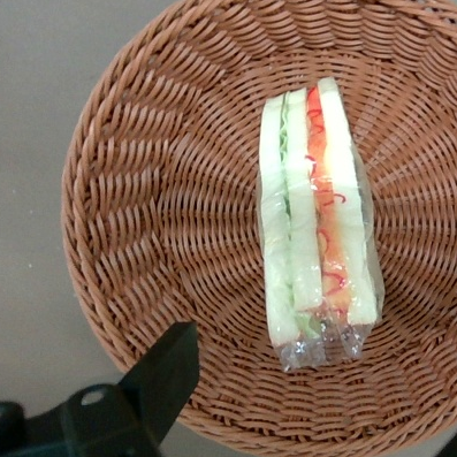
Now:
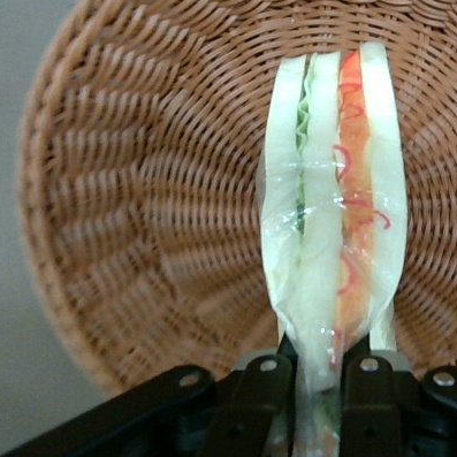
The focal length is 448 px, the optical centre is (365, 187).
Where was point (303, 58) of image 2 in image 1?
[281, 96]
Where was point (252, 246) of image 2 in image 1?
[257, 256]
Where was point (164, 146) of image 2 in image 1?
[176, 181]
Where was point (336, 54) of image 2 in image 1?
[303, 90]
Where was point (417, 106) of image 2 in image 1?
[378, 123]
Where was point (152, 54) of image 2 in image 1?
[161, 107]
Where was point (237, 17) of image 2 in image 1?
[226, 70]
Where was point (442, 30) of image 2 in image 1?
[390, 60]
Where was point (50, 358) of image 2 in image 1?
[91, 380]
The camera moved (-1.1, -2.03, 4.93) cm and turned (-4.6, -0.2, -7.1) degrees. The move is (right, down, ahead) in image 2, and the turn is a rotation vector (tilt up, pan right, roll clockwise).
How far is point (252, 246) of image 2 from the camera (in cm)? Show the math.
In image 1: (257, 256)
Lens distortion: small
Without the rotation = (257, 256) rotated by (4.6, 0.2, 7.1) degrees = (254, 206)
Shift in y = 206 - 246 = -40 px
Pixels from centre = 206 - 187 = 19 px
Depth = (focal length · move down - pixels from centre · move ahead) / shift = (448 · (-2.03) - 19 · 4.93) / (-40) = (-909.44 - 93.67) / (-40) = -1003.11 / (-40) = 25.1 cm
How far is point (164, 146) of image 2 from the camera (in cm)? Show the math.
In image 1: (176, 181)
Lens distortion: small
Without the rotation = (176, 181) rotated by (4.6, 0.2, 7.1) degrees = (181, 122)
Shift in y = 122 - 146 = -24 px
Pixels from centre = 122 - 187 = -65 px
Depth = (focal length · move down - pixels from centre · move ahead) / shift = (448 · (-2.03) - (-65) · 4.93) / (-24) = (-909.44 - (-320.45)) / (-24) = -588.99 / (-24) = 24.5 cm
